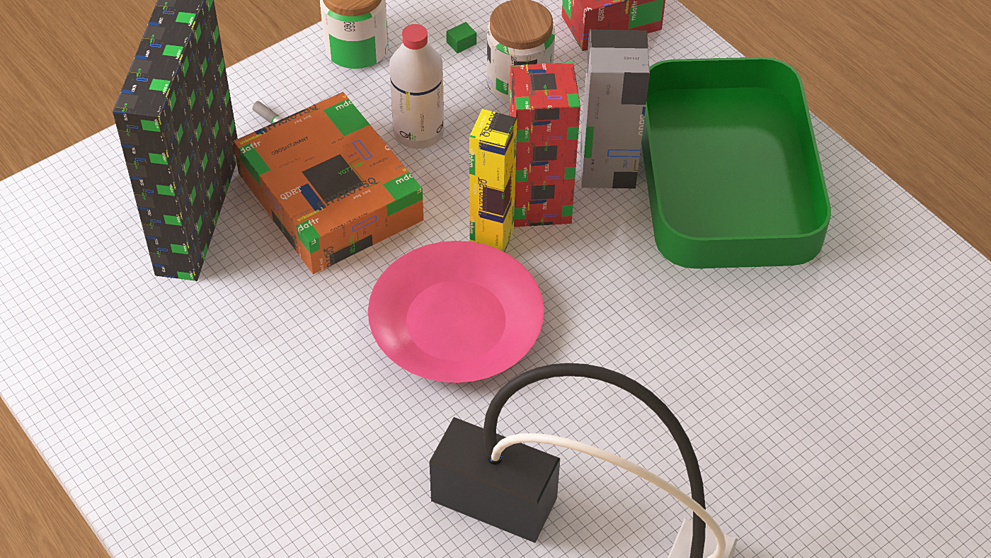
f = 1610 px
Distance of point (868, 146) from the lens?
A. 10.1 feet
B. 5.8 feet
A
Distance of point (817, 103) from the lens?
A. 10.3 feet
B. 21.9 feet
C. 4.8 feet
A
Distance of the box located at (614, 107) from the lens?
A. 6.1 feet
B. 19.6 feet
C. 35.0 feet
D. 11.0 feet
A
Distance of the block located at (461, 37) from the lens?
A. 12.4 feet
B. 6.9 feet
B
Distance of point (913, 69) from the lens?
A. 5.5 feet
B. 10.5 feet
B
